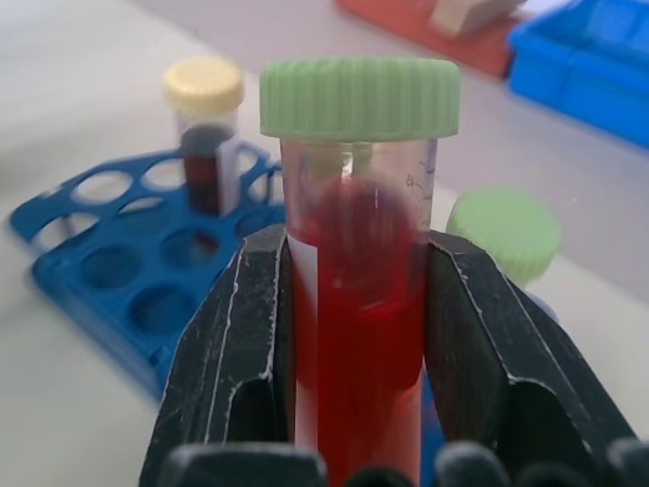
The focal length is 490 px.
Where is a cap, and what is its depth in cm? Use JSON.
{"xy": [390, 100], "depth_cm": 7.0}
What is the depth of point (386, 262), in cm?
7.8
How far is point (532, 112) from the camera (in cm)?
43.7
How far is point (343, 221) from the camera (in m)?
0.076
